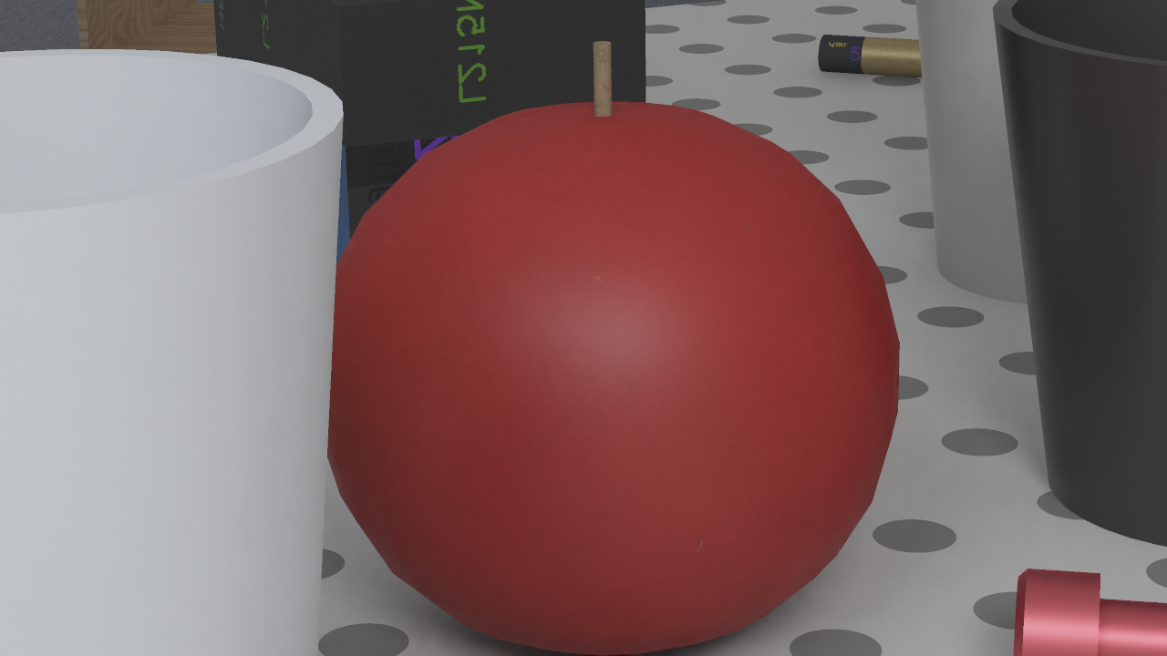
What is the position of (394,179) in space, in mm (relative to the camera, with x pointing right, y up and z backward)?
(-38, 30, -501)

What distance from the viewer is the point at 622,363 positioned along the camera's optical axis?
32.3 centimetres

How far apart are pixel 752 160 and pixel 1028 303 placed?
3.32 inches

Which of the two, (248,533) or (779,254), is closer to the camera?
(248,533)

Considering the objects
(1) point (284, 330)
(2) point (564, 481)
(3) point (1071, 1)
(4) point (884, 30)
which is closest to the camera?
(1) point (284, 330)

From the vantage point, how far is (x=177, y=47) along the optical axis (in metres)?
1.956

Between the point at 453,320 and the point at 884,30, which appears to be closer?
the point at 453,320

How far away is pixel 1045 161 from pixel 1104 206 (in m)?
0.013

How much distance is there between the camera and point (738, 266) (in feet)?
1.083

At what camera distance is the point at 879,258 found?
54.7 centimetres

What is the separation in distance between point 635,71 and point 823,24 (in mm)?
276

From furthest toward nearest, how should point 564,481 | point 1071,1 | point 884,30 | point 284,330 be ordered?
1. point 884,30
2. point 1071,1
3. point 564,481
4. point 284,330

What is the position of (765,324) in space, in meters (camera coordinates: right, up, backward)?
(0.024, 0.000, -0.329)

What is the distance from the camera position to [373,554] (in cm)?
40.1

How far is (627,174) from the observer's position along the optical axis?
335 millimetres

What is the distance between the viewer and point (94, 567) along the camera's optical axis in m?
0.228

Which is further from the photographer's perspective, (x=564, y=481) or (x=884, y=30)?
(x=884, y=30)

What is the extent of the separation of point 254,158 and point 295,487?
0.034m

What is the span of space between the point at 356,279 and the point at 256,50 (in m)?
0.227

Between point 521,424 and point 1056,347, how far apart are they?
11.4 cm

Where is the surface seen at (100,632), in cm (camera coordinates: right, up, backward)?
(-4.4, -2.8, -23.1)

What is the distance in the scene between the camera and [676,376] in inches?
12.76

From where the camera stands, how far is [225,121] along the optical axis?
26.7 centimetres
